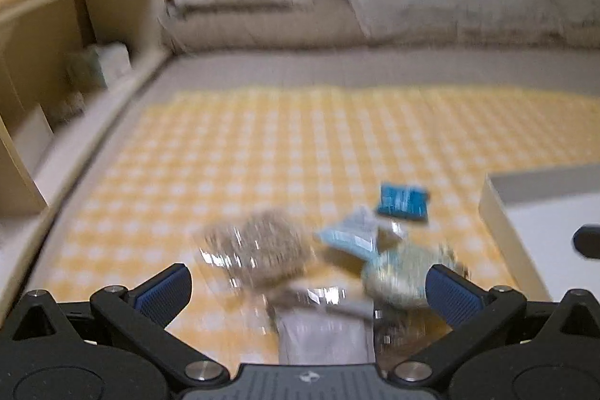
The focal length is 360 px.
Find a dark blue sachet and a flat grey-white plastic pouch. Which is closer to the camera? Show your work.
Dark blue sachet: pixel (403, 201), depth ~ 41.0 cm
Flat grey-white plastic pouch: pixel (324, 327), depth ~ 23.7 cm
Comparison: 23.7 < 41.0
Closer to the camera: flat grey-white plastic pouch
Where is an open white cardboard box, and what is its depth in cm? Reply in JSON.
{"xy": [500, 218], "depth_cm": 34.0}
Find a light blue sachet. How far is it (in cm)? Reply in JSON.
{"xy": [350, 237], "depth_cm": 34.6}
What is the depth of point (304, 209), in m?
0.424
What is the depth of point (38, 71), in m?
0.594
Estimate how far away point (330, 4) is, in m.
0.897
